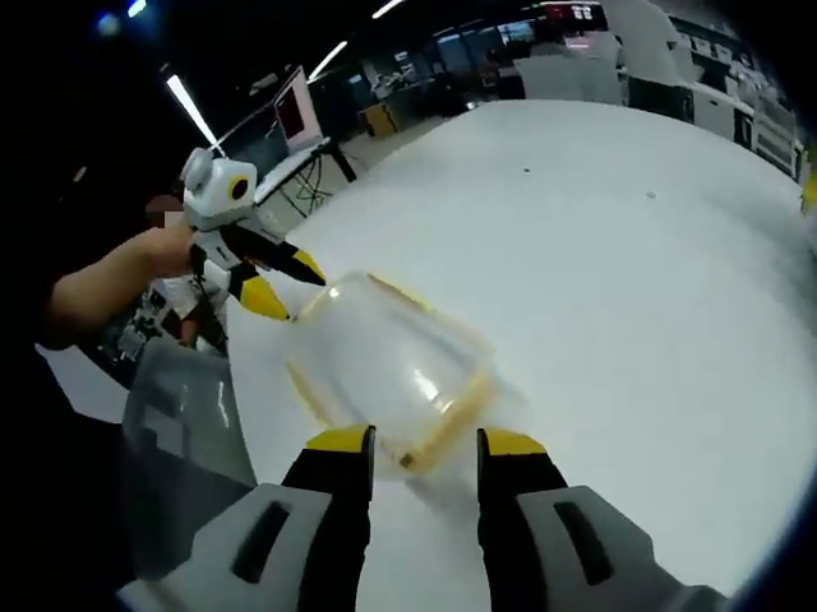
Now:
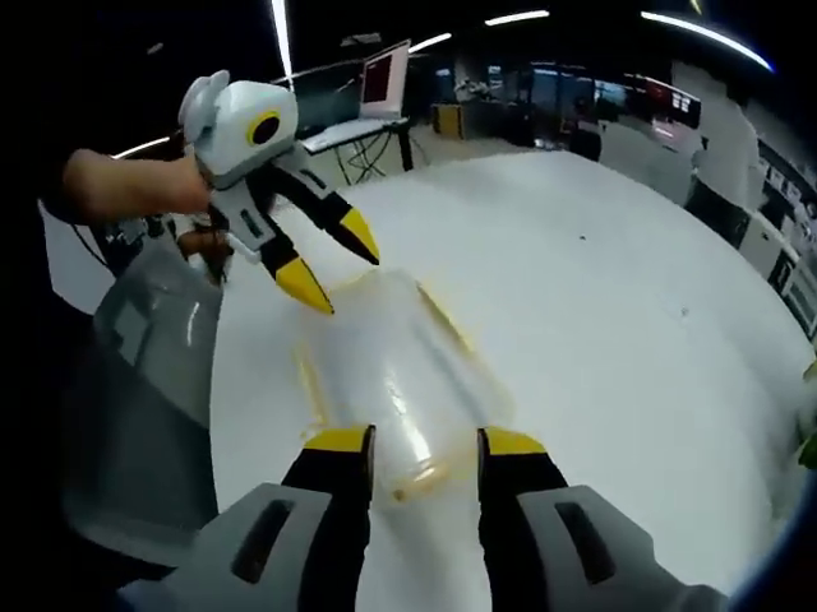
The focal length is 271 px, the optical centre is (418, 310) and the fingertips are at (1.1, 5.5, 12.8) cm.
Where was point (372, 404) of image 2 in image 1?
[367, 392]
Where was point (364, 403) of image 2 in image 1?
[361, 393]
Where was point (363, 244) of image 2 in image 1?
[312, 270]
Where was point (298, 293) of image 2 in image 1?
[260, 305]
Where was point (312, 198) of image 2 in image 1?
[270, 246]
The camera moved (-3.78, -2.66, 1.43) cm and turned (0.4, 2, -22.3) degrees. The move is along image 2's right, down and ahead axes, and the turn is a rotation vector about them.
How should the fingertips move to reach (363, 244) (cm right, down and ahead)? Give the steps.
Match in image 1: (312, 270)
Lens distortion: too large to triangulate
Depth ≈ 20.7 cm
Right of the camera ≈ -4.4 cm
Down from the camera ≈ -5.3 cm
From the fingertips = (right, down, depth) − fingertips = (-4.4, -5.3, 20.7) − (1.1, 5.5, 12.8) = (-5.5, -10.8, 7.9) cm
Would the fingertips close on that exact spot? no
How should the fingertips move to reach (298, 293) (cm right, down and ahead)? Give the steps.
Match in image 1: (260, 305)
Lens distortion: too large to triangulate
Depth ≈ 17.2 cm
Right of the camera ≈ -8.3 cm
Down from the camera ≈ -1.1 cm
From the fingertips = (right, down, depth) − fingertips = (-8.3, -1.1, 17.2) − (1.1, 5.5, 12.8) = (-9.4, -6.6, 4.4) cm
Would the fingertips close on that exact spot? no
